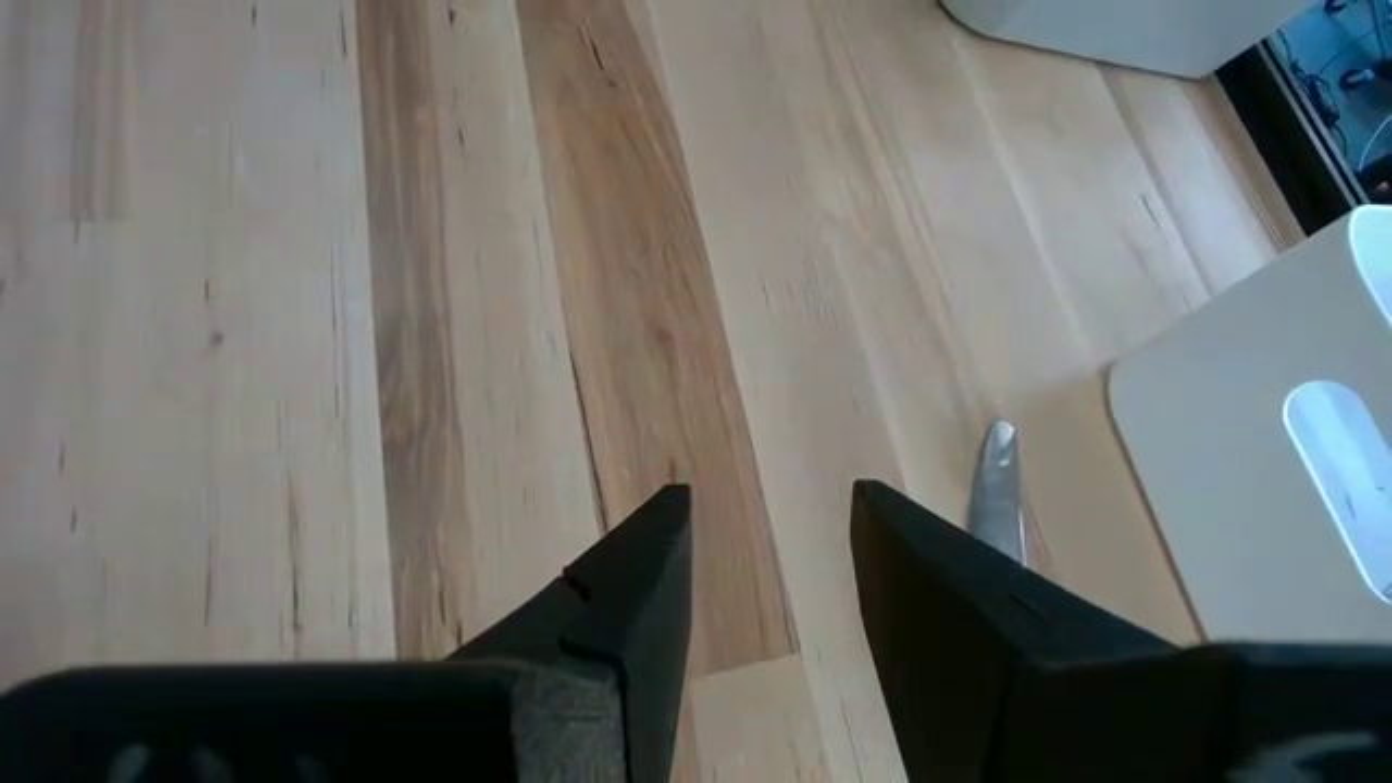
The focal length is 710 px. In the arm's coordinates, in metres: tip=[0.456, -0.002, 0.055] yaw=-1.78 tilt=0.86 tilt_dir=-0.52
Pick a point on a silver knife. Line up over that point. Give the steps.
Silver knife: at (995, 494)
Where the gripper would land: (661, 588)
Offset right in the image ≈ 0.102 m
Offset up in the image ≈ 0.034 m
Image right, in the arm's axes = (cos(yaw), sin(yaw)) = (cos(-1.78), sin(-1.78)) = (-0.208, -0.978)
Image up, in the arm's axes = (-sin(yaw), cos(yaw)) = (0.978, -0.208)
Move = offset right × image right + offset up × image up = 0.102 × (-0.208, -0.978) + 0.034 × (0.978, -0.208) = (0.012, -0.107) m
Goal = tip + move = (0.456, -0.002) + (0.012, -0.107) = (0.468, -0.109) m
Distance to move = √(0.012² + (-0.107)²) = 0.108 m
Lined up already (within 0.02 m)? 0.108 ≥ 0.02, so no
